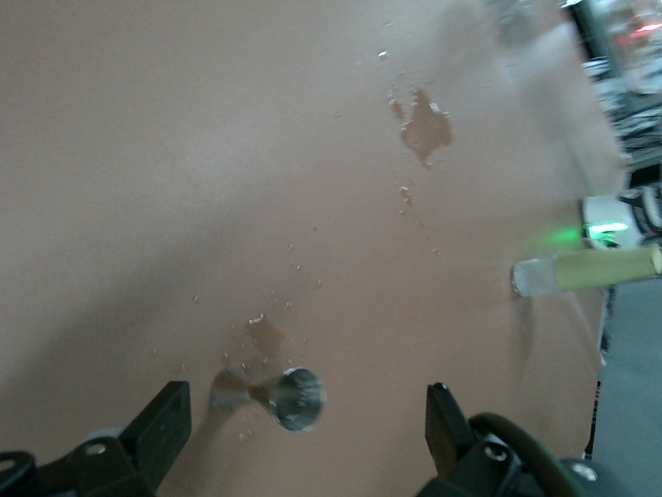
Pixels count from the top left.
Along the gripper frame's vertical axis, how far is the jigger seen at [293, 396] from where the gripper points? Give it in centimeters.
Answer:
5.9 centimeters down
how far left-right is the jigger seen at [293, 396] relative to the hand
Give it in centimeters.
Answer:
2.1 centimeters left
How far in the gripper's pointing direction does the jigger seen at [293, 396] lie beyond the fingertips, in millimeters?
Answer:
136 millimeters
